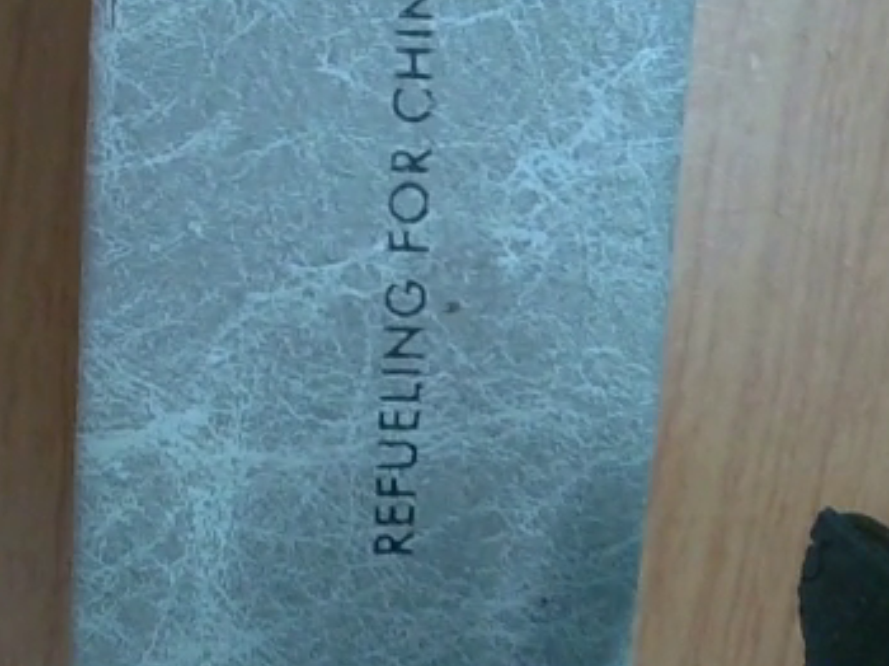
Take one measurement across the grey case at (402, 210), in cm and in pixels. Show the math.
Real span ≈ 6.3 cm
Endpoints: (90, 198), (671, 222)
Apparent span = √((671 - 90)² + (222 - 198)²) = 581 px
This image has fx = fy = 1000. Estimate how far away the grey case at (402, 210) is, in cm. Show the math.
Distance from the camera = focal length × real span / apparent span = 1000 × 6.3 / 581 = 10.8 cm
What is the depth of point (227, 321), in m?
0.106
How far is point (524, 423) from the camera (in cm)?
11.0
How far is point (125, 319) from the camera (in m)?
0.105
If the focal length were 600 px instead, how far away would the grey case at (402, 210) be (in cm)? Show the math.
Distance from the camera = focal length × real span / apparent span = 600 × 6.3 / 581 = 6.5 cm
